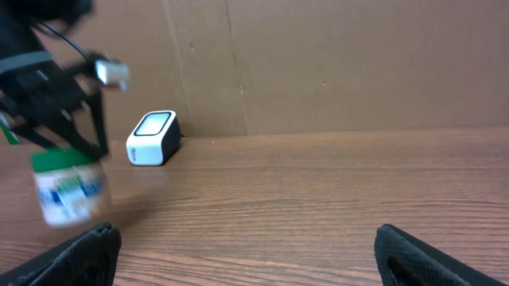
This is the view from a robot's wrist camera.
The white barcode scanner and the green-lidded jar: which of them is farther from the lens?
the white barcode scanner
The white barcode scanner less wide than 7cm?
no
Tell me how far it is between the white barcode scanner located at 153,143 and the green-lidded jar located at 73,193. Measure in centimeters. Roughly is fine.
About 29cm.
